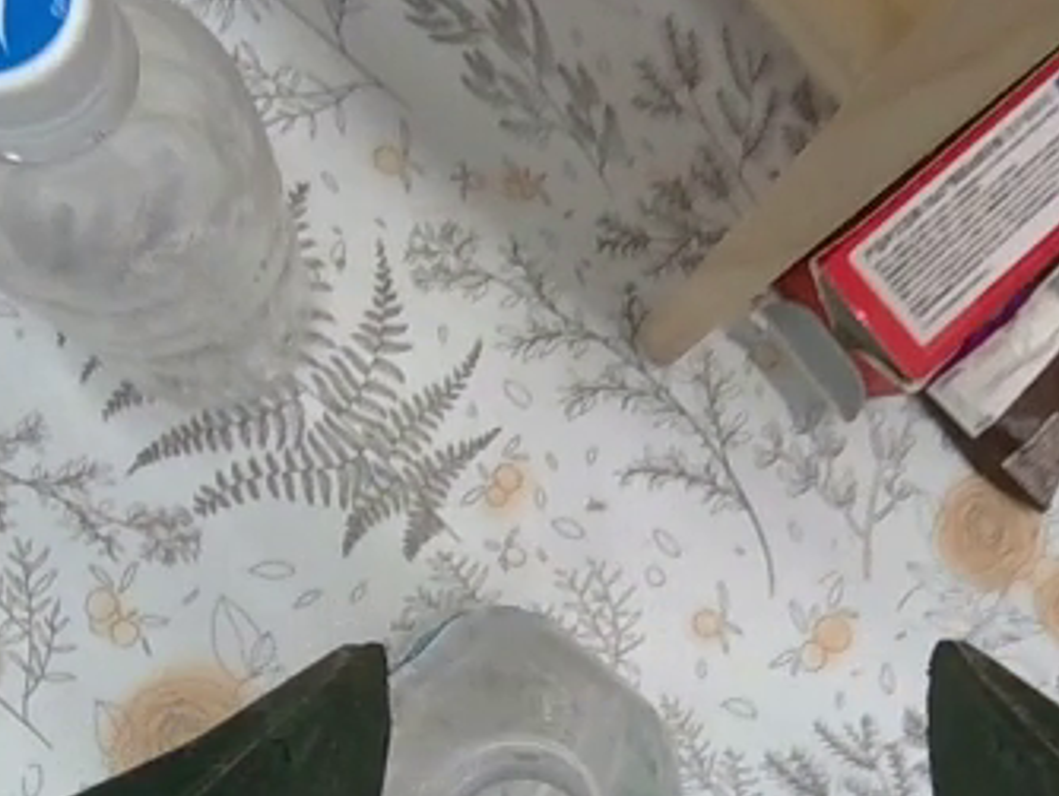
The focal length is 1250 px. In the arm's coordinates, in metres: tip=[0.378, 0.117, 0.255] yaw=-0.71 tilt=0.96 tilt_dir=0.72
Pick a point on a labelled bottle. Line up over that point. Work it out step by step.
Labelled bottle: pixel (77, 131)
Where the gripper would land: (564, 645)
Offset right in the image ≈ -0.080 m
Offset up in the image ≈ 0.079 m
Image right, in the arm's axes = (cos(yaw), sin(yaw)) = (cos(-0.71), sin(-0.71)) = (0.758, -0.652)
Image up, in the arm's axes = (-sin(yaw), cos(yaw)) = (0.652, 0.758)
Move = offset right × image right + offset up × image up = -0.080 × (0.758, -0.652) + 0.079 × (0.652, 0.758) = (-0.009, 0.112) m
New position = tip + move = (0.378, 0.117) + (-0.009, 0.112) = (0.369, 0.229) m
Distance to move = √((-0.009)² + 0.112²) = 0.112 m
Lined up before moving (within 0.02 m)? 0.112 ≥ 0.02, so no
